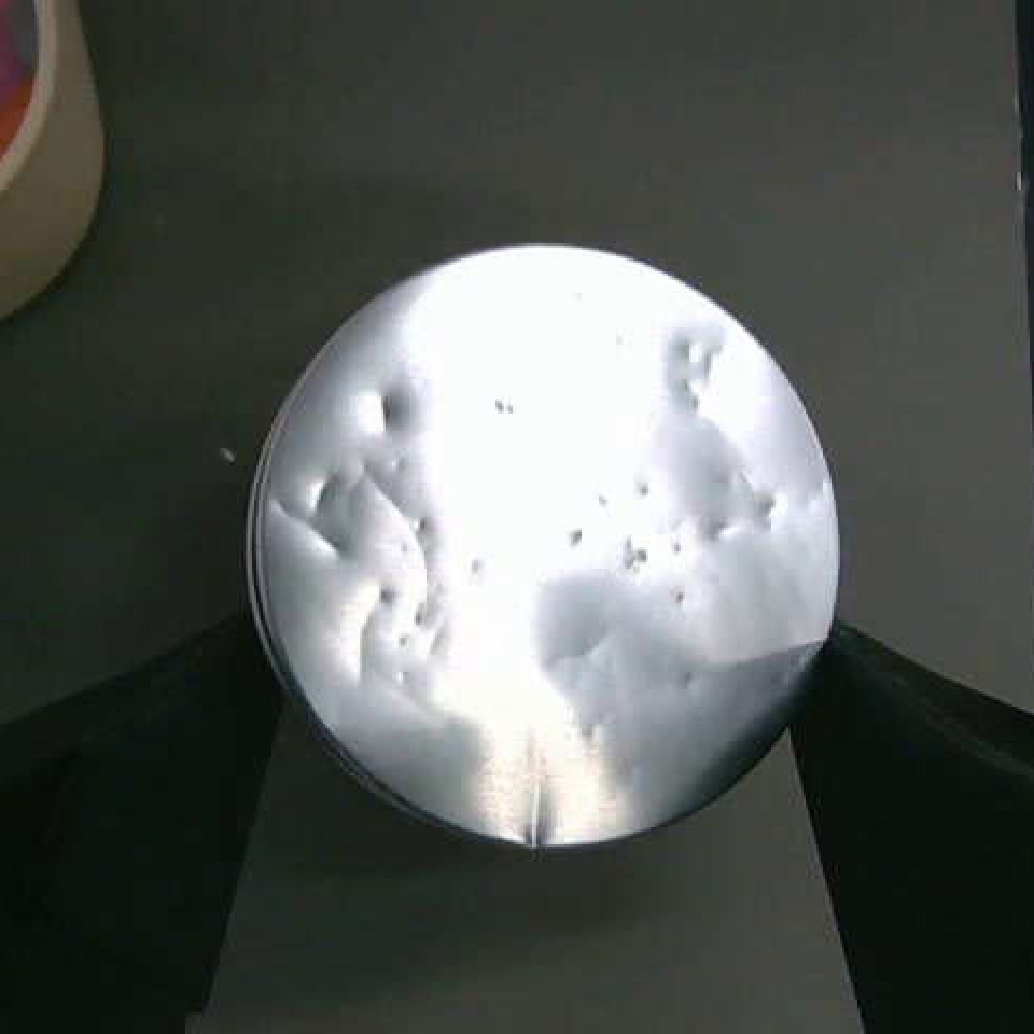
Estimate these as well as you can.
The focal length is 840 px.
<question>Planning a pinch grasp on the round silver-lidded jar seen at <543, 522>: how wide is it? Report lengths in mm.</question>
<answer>About 78 mm across.</answer>
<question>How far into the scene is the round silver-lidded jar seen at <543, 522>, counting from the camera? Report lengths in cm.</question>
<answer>The camera is 10.9 cm from the round silver-lidded jar seen at <543, 522>.</answer>
